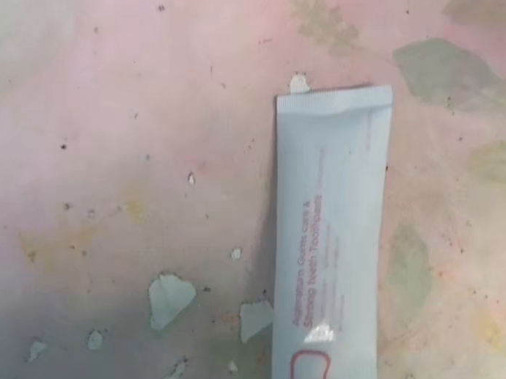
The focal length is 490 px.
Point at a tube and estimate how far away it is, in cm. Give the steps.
Location: (327, 256)
Endpoints: (273, 331), (376, 335)
Size in the image = √((376 - 273)² + (335 - 331)²) = 103 px
Physical size ≈ 3.9 cm
Depth = focal length × physical size / size in the image = 490 × 3.9 / 103 = 18.6 cm
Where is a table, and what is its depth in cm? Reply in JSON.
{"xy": [4, 134], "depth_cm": 21.1}
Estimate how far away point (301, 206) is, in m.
0.201
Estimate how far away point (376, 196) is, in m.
0.202
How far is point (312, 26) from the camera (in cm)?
22.2
